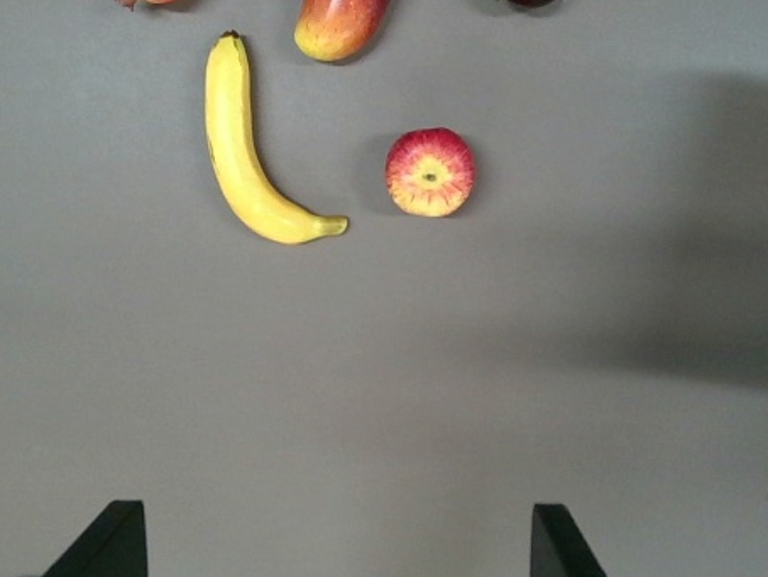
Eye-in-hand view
Q1. In the image, which direction should the banana be nudged to increase its distance from the apple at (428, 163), left or right? Return JSON.
A1. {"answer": "left"}

Q2. Drawing a vertical divider line midway between the banana and the apple, which side of it is the apple on, right or left? Return JSON.
A2. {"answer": "right"}

